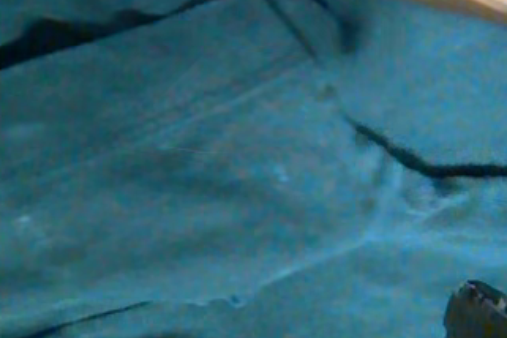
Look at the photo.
Q1. Shift the hand to face the dark garment at pixel (206, 160): how much over and up or down?
A1. right: 0.0 cm and up: 0.4 cm

Q2. tcp to the dark garment at pixel (206, 160) along the approach axis, how far
1: 4.9 cm
2: 0.5 cm
3: 1.1 cm
4: 2.3 cm
A2. 1

